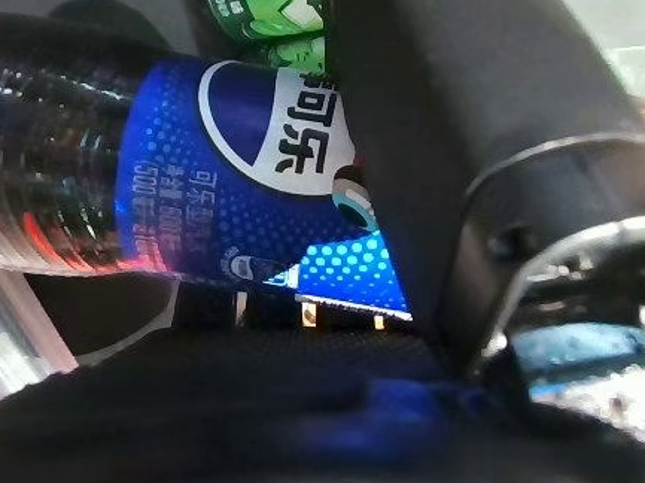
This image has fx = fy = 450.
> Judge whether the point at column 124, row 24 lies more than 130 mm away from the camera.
yes
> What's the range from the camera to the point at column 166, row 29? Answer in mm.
205 mm or so.
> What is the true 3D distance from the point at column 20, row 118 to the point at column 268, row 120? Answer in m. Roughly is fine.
Looks like 0.05 m.
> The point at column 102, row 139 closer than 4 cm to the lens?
no
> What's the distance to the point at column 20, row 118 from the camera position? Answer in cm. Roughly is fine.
Maybe 8 cm.
